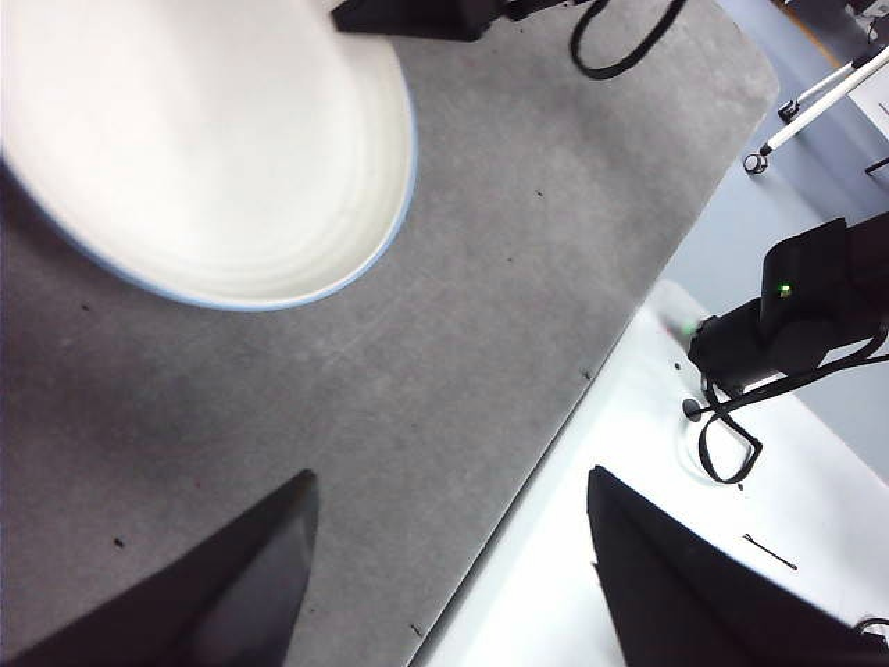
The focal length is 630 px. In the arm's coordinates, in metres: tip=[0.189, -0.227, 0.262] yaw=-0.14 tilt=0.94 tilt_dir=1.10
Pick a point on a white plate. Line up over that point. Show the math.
White plate: pixel (220, 146)
Where the gripper would land: (262, 613)
Offset right in the image ≈ -0.063 m
Offset up in the image ≈ 0.198 m
Image right, in the arm's axes = (cos(yaw), sin(yaw)) = (cos(-0.14), sin(-0.14)) = (0.990, -0.140)
Image up, in the arm's axes = (-sin(yaw), cos(yaw)) = (0.140, 0.990)
Move = offset right · image right + offset up · image up = -0.063 · (0.990, -0.140) + 0.198 · (0.140, 0.990) = (-0.035, 0.205) m
New position = tip + move = (0.189, -0.227) + (-0.035, 0.205) = (0.154, -0.022) m
Distance to move = √((-0.035)² + 0.205²) = 0.208 m
Lined up before moving (within 0.02 m)? 0.208 ≥ 0.02, so no
